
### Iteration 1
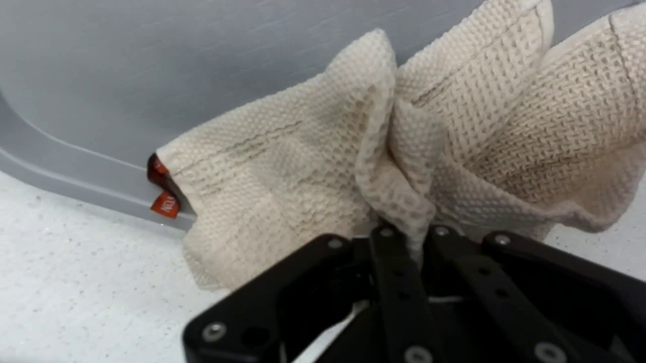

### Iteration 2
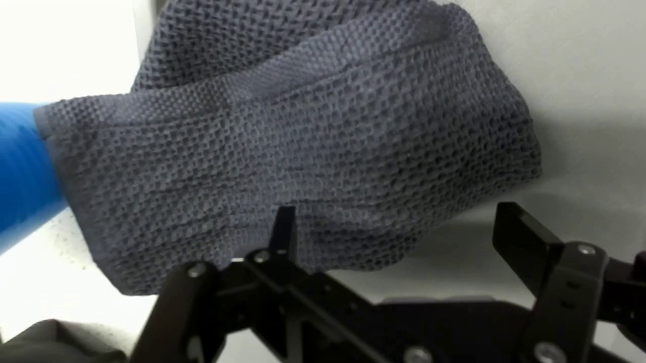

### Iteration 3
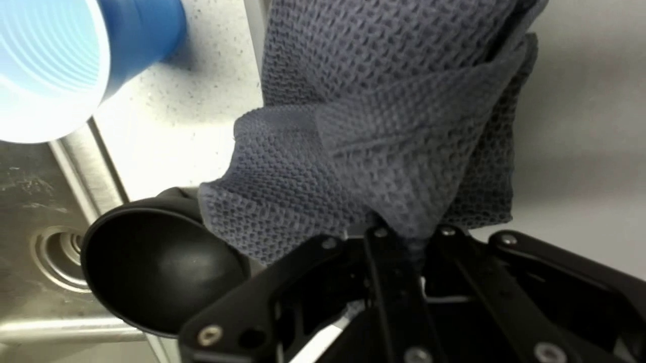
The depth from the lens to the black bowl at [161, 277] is 31.4 cm.
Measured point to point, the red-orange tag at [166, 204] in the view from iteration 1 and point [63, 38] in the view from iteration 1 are 8.7 cm apart.
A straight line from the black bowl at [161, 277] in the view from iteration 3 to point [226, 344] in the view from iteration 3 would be 26.6 cm long.
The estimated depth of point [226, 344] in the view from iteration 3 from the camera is 8.1 cm.
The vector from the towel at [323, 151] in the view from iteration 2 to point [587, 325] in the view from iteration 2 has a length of 11.0 cm.
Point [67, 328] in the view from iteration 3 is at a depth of 55.6 cm.
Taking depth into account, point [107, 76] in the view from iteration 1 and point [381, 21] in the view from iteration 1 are 12.7 cm apart.
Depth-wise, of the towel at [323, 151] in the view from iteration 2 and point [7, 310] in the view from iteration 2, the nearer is the towel at [323, 151] in the view from iteration 2.
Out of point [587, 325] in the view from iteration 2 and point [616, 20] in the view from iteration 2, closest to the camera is point [587, 325] in the view from iteration 2.
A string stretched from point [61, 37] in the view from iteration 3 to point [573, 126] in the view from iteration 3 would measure 31.8 cm.
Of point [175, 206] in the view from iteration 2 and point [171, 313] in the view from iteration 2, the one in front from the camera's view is point [171, 313] in the view from iteration 2.
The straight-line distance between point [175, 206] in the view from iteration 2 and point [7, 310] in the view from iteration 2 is 18.2 cm.
